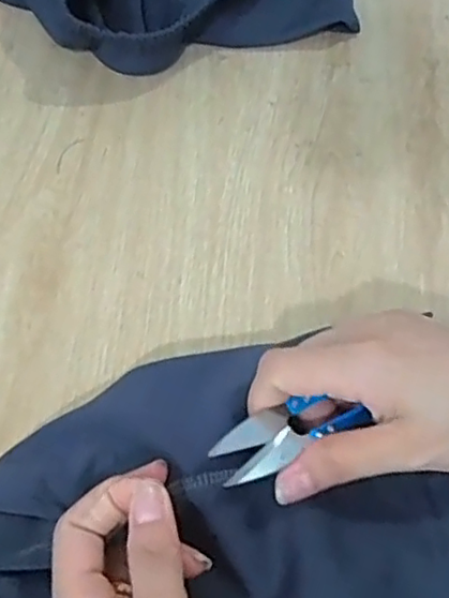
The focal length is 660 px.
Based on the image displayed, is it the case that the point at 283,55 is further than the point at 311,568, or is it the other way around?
the point at 283,55

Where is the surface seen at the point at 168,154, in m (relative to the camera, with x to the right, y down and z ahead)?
(-0.038, -0.098, 0.439)

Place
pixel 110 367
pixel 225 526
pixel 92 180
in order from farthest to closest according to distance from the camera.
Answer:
1. pixel 92 180
2. pixel 110 367
3. pixel 225 526

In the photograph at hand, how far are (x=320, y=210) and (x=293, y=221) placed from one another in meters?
0.019

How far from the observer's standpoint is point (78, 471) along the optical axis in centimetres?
31.1

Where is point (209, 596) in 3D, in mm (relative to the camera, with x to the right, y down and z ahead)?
(-7, 124, 296)

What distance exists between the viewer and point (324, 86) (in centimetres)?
45.6

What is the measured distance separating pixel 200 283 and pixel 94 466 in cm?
12.7

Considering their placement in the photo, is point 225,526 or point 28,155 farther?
point 28,155

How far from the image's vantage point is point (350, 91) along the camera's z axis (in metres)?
0.452

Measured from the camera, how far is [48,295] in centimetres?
39.7

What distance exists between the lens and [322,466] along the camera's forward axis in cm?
27.3

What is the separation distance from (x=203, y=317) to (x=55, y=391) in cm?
9.1

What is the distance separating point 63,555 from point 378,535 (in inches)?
5.21

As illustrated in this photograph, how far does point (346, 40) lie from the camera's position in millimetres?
469

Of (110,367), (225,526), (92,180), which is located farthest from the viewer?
(92,180)

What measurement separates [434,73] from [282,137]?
0.392 feet

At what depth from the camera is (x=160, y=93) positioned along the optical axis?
1.519ft

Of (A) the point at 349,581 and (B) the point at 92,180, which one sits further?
(B) the point at 92,180

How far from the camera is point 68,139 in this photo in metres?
0.446

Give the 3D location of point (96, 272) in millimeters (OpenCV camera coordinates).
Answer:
(-77, -17, 402)

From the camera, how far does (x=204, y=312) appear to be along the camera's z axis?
0.385m

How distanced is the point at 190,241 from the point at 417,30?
24.0 centimetres
